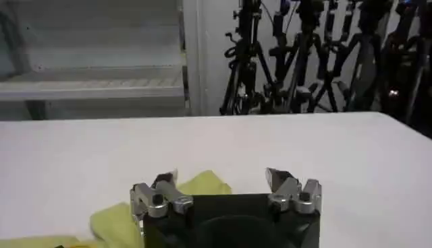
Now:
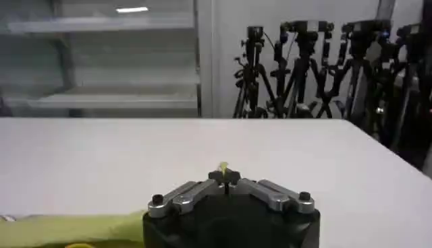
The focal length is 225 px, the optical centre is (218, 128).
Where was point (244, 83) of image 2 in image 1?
[239, 64]
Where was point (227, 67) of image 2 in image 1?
[215, 44]
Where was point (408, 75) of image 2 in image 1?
[421, 52]
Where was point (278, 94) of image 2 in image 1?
[277, 76]
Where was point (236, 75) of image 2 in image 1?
[227, 54]
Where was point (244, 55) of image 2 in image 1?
[237, 30]
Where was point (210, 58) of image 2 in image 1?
[196, 34]
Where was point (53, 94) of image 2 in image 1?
[1, 80]
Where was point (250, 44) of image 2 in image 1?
[245, 16]
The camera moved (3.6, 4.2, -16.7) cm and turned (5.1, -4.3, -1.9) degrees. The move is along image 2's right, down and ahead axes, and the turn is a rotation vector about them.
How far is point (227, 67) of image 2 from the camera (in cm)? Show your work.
Match in image 1: (215, 44)
Lens distortion: small
Without the rotation = (215, 44) rotated by (-5.1, 4.3, 1.9) degrees = (234, 66)
Parallax in x = 234 - 227 = 7 px, too small to triangulate
Depth by eye ≈ 153.5 cm
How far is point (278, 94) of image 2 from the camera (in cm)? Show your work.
Match in image 1: (277, 76)
Lens distortion: small
Without the rotation = (277, 76) rotated by (-5.1, 4.3, 1.9) degrees = (296, 98)
Parallax in x = 296 - 278 = 18 px
Pixels from centre = 296 - 218 = 78 px
Depth = (focal length * move right - pixels from centre * move ahead) / parallax = (225 * 3.6 - 78 * (-16.7)) / 18 = (810 - (-1302.6)) / 18 = 2112.6 / 18 = 117.4 cm
